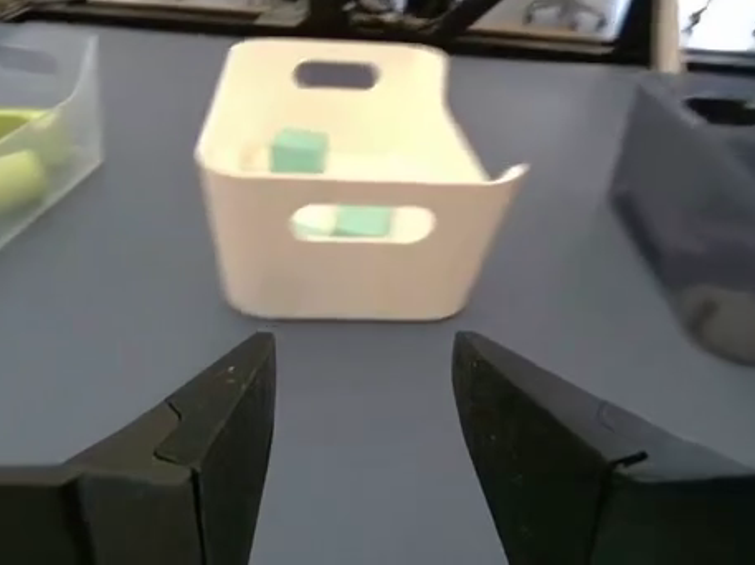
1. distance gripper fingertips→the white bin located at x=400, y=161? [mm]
301 millimetres.
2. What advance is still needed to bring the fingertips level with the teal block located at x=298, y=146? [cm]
24.8 centimetres.
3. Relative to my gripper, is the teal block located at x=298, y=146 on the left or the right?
Left.
